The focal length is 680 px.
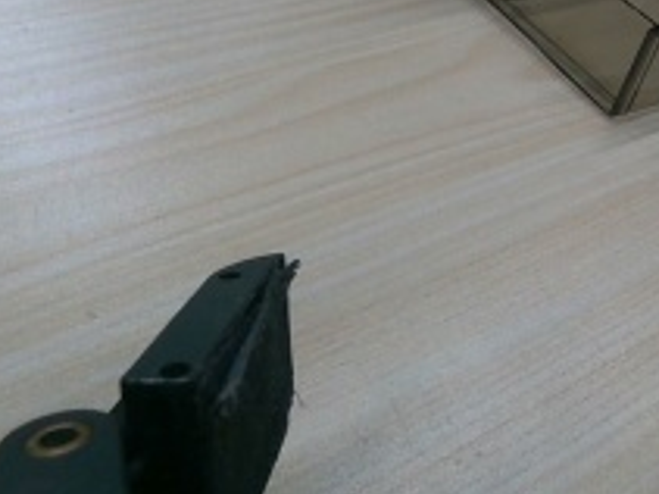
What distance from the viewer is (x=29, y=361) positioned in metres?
0.153

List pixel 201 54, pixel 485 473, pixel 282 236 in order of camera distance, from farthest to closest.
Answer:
1. pixel 201 54
2. pixel 282 236
3. pixel 485 473

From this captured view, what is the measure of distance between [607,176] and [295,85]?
0.104 meters

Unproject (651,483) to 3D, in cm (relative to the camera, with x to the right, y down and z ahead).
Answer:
(6.8, 5.0, 13.5)

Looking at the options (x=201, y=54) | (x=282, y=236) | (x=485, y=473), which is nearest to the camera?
(x=485, y=473)

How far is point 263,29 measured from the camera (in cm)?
24.4

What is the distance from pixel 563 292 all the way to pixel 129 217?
0.372 ft

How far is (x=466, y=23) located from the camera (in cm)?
25.7

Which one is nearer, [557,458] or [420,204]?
[557,458]

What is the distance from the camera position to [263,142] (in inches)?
8.01

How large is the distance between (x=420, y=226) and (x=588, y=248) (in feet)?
0.155

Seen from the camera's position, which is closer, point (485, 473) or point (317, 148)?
point (485, 473)

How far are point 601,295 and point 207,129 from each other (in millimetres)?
122

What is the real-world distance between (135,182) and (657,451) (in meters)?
0.147

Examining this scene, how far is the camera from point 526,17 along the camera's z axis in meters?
0.245

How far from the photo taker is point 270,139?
20.4 cm

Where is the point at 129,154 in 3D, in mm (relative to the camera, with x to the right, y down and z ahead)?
(-54, -26, 198)

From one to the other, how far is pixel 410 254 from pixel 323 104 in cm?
6.7

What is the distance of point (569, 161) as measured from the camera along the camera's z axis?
0.204 m

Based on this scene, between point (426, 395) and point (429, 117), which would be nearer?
point (426, 395)

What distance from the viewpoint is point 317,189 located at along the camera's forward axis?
191 mm

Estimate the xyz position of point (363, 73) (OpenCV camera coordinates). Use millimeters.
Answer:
(12, -59, 230)

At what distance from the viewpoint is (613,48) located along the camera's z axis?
20.8cm
